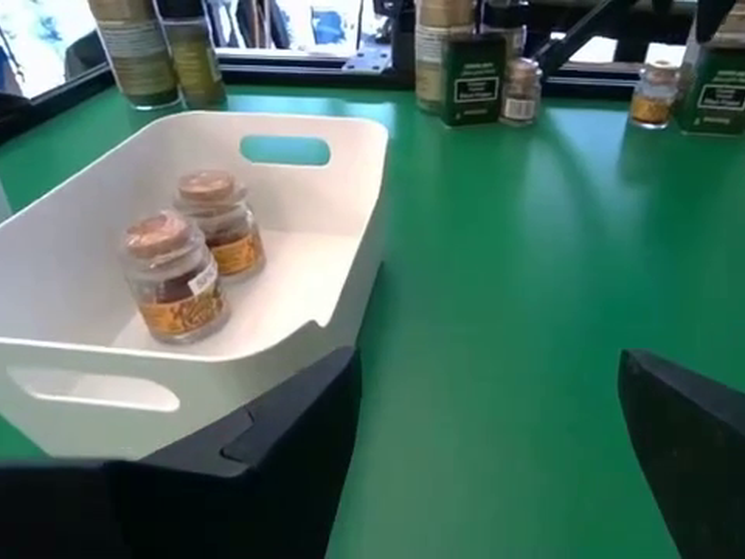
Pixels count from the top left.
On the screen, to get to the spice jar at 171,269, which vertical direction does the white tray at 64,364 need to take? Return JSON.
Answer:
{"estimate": "up"}
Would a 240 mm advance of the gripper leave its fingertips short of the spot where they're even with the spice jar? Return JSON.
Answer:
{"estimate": false}
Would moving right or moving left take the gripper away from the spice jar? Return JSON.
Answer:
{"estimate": "right"}
